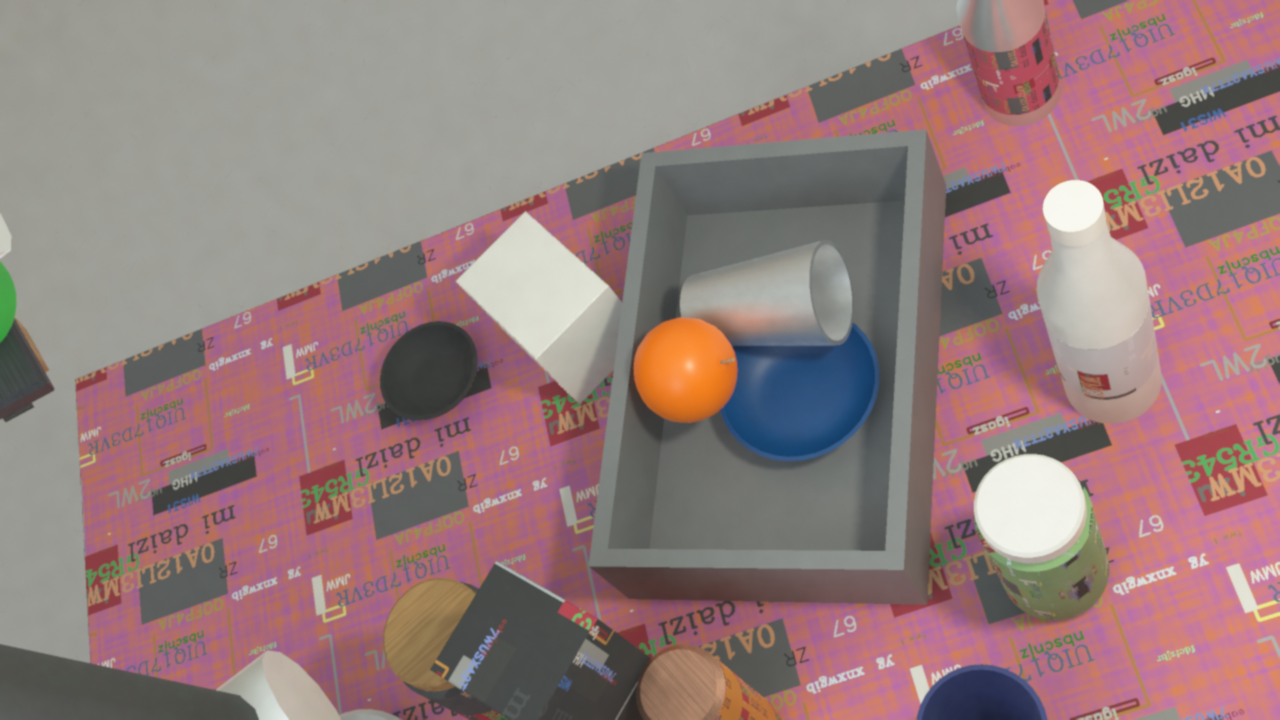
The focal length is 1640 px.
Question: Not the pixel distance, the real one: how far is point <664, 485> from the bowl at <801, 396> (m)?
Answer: Roughly 0.11 m.

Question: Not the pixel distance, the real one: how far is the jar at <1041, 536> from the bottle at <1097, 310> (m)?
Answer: Roughly 0.13 m.

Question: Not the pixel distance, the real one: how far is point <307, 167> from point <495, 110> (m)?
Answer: Roughly 0.32 m.

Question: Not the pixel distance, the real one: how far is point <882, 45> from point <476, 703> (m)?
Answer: Roughly 1.50 m.

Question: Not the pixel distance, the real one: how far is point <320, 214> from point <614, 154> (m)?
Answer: Roughly 0.48 m.

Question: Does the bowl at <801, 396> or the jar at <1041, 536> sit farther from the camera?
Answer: The bowl.

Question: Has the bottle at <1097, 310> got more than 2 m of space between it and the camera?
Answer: No.

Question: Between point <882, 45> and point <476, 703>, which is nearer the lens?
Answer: Point <476, 703>.

